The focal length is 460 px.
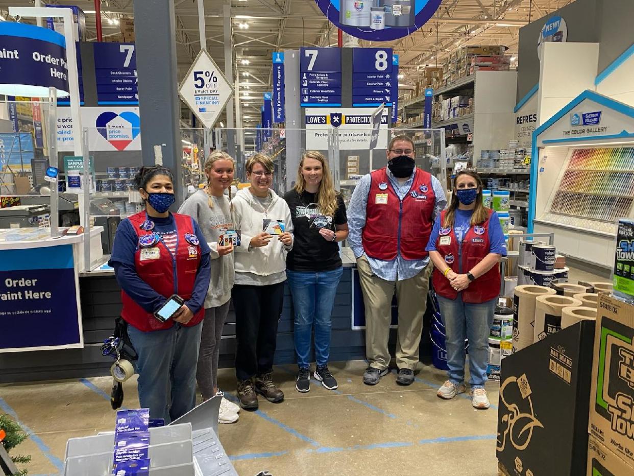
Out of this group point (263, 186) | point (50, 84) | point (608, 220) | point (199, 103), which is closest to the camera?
point (263, 186)

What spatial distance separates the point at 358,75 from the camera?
6848 mm

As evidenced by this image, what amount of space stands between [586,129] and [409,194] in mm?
4993

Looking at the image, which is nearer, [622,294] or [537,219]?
[622,294]

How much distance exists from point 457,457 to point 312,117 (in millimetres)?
5260

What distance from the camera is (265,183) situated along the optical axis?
116 inches

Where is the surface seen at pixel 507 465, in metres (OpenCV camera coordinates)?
(0.76, 0.91, 1.84)

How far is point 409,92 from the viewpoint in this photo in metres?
23.0

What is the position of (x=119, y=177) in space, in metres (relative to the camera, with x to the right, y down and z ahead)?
(-2.20, -0.67, 5.13)

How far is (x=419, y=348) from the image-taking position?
398 cm

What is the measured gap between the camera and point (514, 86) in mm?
9414

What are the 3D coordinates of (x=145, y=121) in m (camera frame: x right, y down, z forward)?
(-1.16, -0.79, 3.12)

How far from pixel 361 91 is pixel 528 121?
4017 millimetres

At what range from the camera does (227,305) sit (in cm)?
284

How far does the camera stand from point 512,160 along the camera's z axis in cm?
887

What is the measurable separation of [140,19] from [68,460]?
8.69ft

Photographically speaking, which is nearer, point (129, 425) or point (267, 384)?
point (129, 425)

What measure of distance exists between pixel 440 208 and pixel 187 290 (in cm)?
201

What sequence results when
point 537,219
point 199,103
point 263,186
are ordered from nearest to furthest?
point 263,186
point 199,103
point 537,219

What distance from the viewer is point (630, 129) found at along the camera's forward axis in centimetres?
605

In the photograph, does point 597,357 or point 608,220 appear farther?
point 608,220

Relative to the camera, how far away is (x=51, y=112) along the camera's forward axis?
3.38m

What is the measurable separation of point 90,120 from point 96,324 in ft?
15.3
